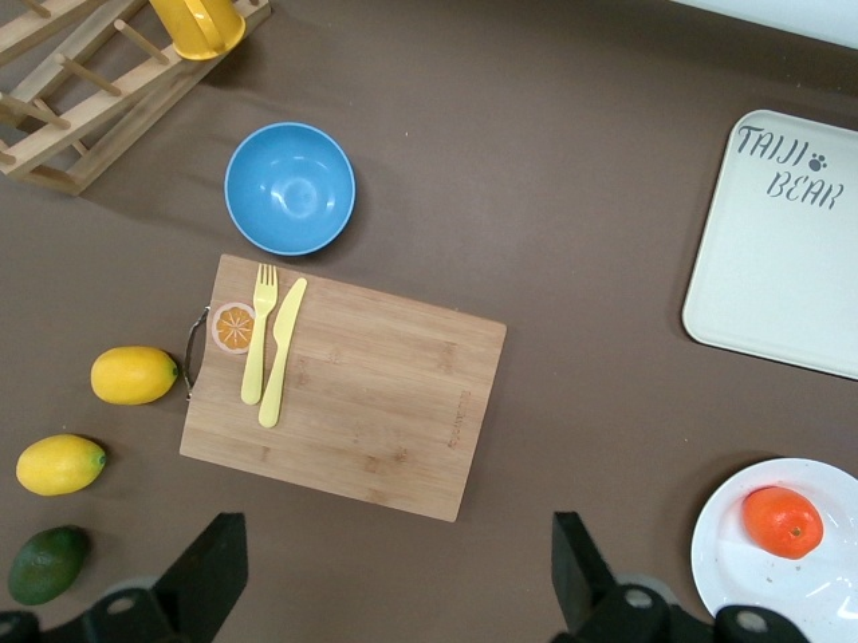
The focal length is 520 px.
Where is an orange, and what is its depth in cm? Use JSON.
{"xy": [782, 521], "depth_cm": 56.9}
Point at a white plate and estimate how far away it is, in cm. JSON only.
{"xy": [811, 590], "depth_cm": 61.4}
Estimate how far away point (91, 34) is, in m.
0.56
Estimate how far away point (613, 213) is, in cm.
58.7
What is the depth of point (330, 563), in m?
0.61
